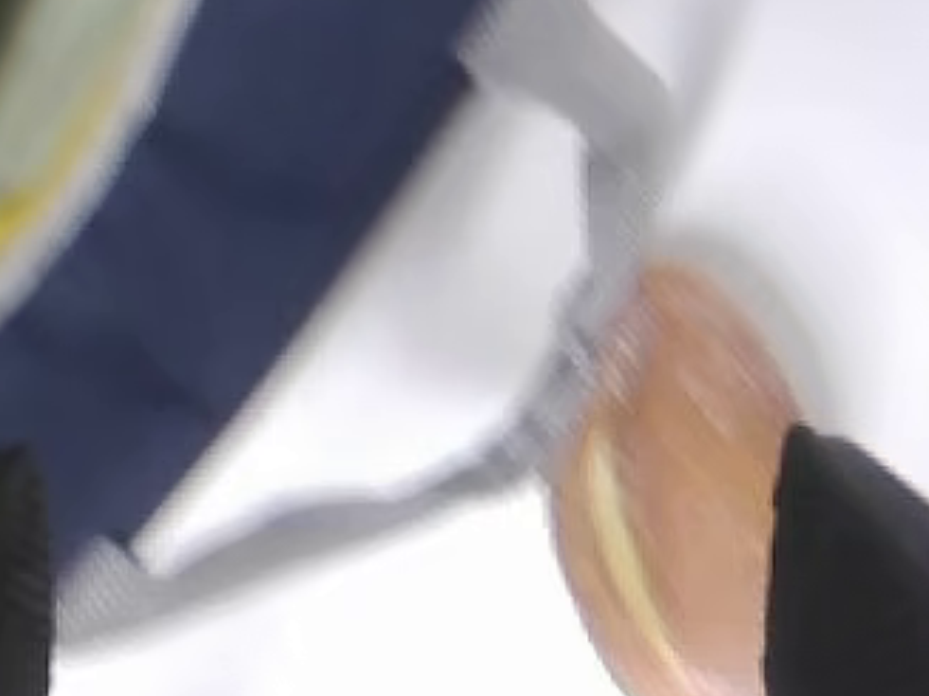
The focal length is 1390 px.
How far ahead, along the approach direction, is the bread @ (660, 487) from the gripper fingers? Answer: 0.158 m
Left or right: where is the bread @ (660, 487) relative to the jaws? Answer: right
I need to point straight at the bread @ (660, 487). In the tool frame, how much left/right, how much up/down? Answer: 0.059 m to the right and 0.103 m down
